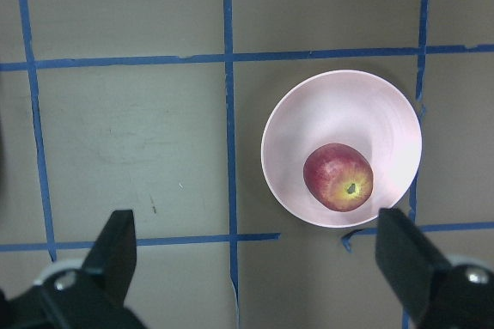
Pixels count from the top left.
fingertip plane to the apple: 0.278 m
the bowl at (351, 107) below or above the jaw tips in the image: above
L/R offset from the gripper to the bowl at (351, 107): right 0.138 m
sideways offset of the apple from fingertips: right 0.106 m
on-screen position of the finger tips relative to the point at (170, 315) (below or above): above
